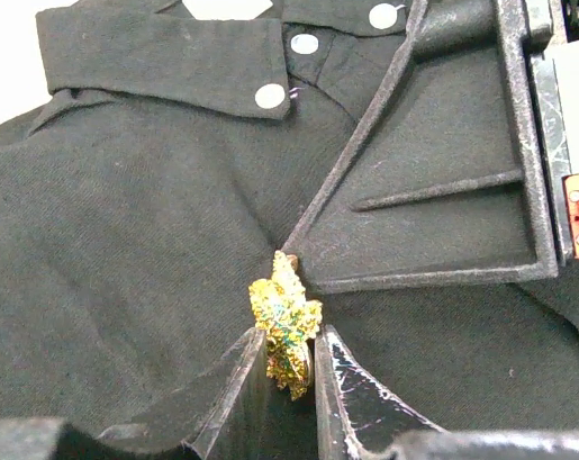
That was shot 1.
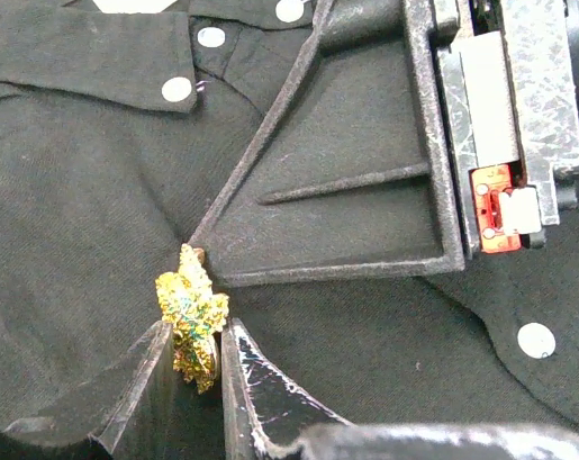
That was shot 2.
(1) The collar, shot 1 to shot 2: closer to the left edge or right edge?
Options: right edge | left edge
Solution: left edge
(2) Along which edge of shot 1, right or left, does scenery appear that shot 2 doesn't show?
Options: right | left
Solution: left
